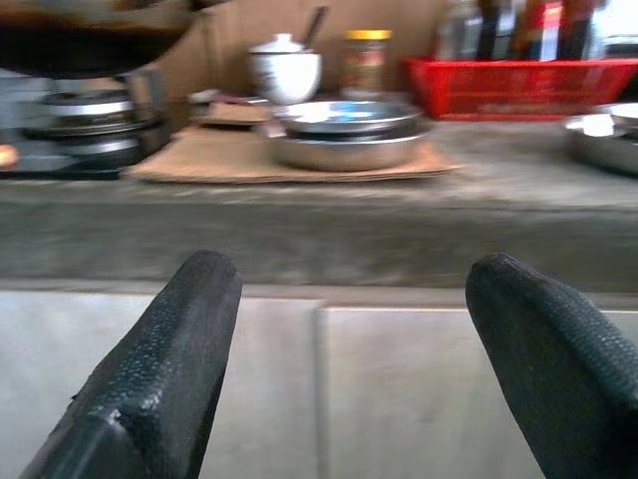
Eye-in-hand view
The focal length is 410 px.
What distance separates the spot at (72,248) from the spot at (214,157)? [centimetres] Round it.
14 cm

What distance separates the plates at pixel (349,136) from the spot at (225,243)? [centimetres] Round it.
13 cm

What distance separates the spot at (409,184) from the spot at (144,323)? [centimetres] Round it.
29 cm

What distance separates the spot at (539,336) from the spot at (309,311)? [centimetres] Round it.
28 cm

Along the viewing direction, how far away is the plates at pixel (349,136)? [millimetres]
320 mm

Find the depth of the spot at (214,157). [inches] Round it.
15 in

